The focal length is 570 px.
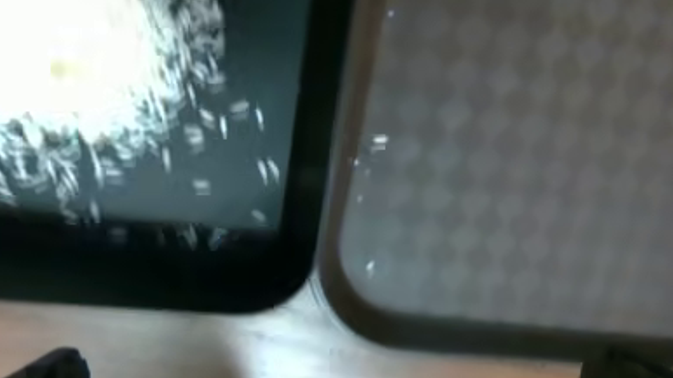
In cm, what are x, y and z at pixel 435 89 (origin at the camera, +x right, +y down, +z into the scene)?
(4.0, -4.1, 23.0)

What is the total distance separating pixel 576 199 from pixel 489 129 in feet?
0.181

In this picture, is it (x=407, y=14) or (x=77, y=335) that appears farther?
(x=77, y=335)

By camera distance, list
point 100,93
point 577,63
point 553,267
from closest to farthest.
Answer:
point 100,93 < point 577,63 < point 553,267

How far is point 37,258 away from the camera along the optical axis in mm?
217

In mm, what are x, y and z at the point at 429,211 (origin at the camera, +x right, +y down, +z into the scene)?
(40, 10, 246)

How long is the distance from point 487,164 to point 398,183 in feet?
0.130

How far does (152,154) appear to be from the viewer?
0.723ft

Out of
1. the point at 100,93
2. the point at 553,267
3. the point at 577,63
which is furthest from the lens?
the point at 553,267

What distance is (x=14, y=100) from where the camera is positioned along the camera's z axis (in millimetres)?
205

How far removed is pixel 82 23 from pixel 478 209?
0.175 m

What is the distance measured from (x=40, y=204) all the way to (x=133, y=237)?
3.7 centimetres

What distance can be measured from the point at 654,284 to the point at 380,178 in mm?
150

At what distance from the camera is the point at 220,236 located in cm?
23.5

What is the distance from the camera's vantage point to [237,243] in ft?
0.775

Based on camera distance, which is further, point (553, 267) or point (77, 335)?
point (553, 267)

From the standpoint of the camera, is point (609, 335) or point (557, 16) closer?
point (557, 16)

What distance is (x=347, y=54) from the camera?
21.6 centimetres

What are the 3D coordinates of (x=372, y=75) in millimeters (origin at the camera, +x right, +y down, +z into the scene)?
(14, -45, 224)

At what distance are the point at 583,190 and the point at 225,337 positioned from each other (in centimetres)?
17.2

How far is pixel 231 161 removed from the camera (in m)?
0.226

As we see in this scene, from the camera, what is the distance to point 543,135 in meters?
0.243

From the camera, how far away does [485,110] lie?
236 mm
